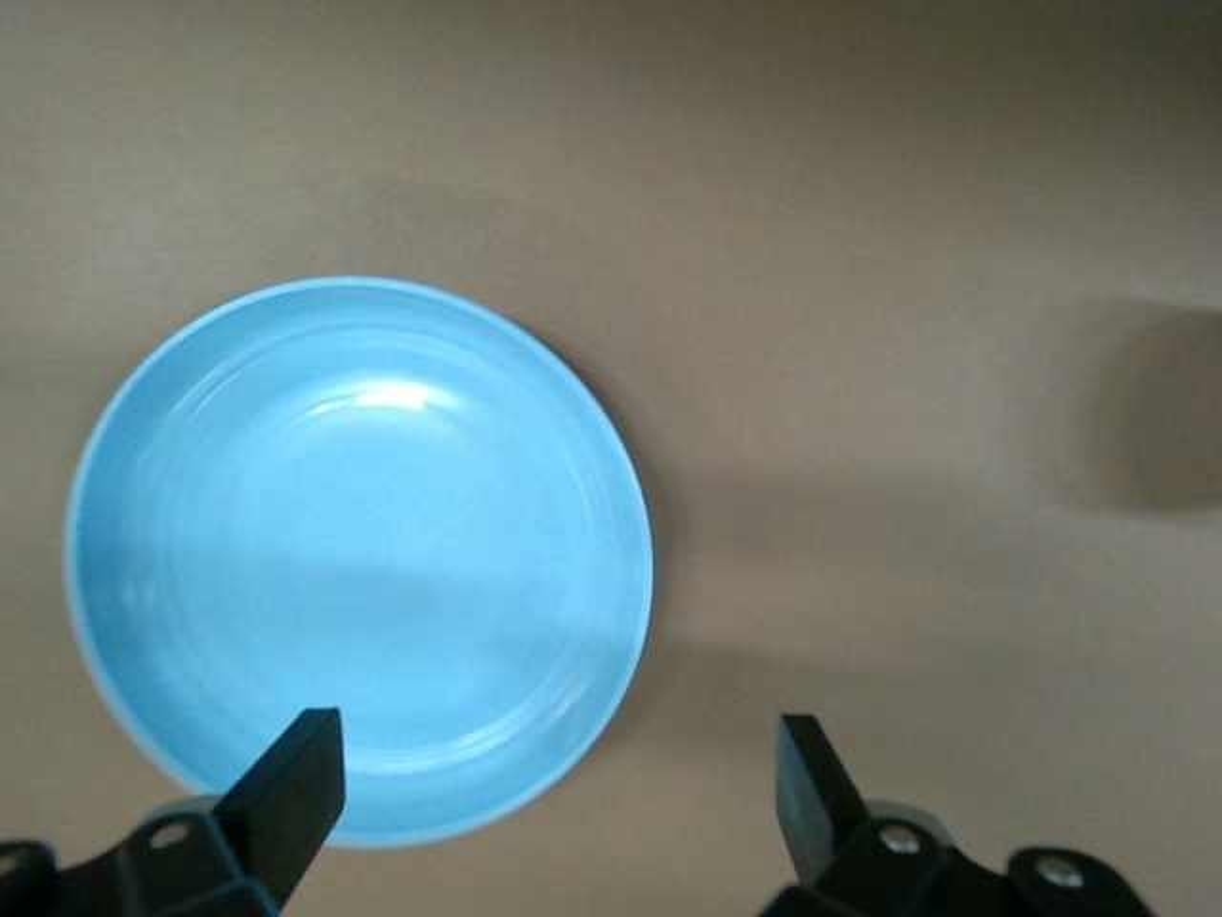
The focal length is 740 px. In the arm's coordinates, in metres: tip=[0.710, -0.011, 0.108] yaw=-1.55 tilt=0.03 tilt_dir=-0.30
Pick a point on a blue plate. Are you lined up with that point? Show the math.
Blue plate: pixel (354, 497)
Going straight down, the gripper lands at: (580, 601)
Error right in the image: about -0.081 m
Error up in the image: about 0.039 m
Image right, in the arm's axes = (cos(yaw), sin(yaw)) = (cos(-1.55), sin(-1.55)) = (0.021, -1.000)
Image up, in the arm's axes = (-sin(yaw), cos(yaw)) = (1.000, 0.021)
Move = error right * image right + error up * image up = -0.081 * (0.021, -1.000) + 0.039 * (1.000, 0.021) = (0.037, 0.082) m
Target = tip + move = (0.710, -0.011) + (0.037, 0.082) = (0.747, 0.071) m
Distance to move = sqrt(0.037^2 + 0.082^2) = 0.090 m
Lined up (within 0.02 m)? 0.090 >= 0.02, so no
